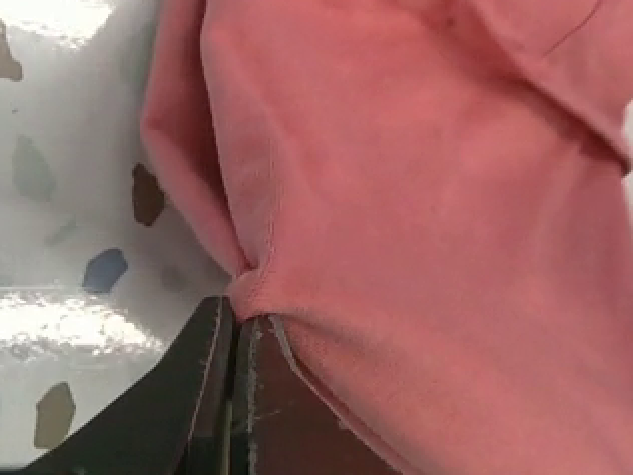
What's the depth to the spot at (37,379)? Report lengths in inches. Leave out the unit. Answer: 9.0
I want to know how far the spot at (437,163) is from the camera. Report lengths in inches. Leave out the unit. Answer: 11.6
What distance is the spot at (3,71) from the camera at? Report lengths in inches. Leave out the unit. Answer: 8.1
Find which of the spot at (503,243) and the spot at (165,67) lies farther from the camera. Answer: spot at (503,243)
